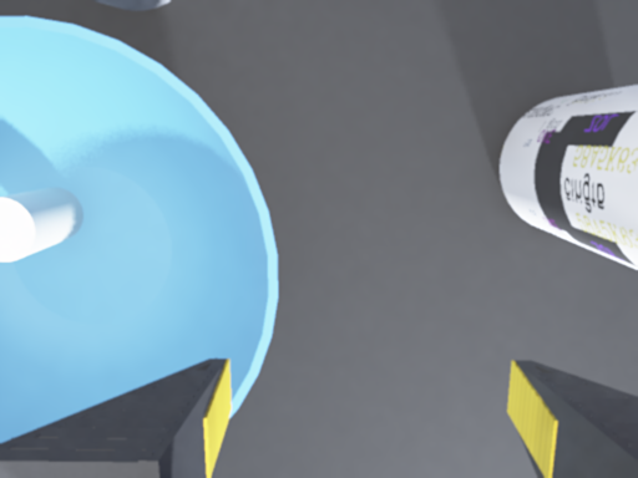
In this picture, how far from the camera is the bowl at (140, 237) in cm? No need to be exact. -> 23
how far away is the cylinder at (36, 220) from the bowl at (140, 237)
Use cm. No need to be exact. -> 5
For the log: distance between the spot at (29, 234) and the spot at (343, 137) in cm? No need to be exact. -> 12
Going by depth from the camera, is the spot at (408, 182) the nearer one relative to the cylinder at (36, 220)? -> no
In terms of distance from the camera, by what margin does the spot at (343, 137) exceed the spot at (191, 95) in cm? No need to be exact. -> 5
